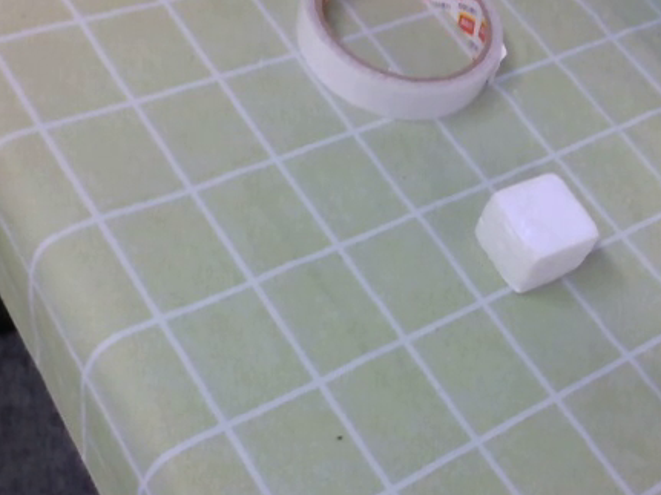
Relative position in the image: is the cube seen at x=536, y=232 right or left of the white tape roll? right
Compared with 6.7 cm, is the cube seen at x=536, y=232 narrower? yes
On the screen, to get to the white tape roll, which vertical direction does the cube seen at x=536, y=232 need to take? up
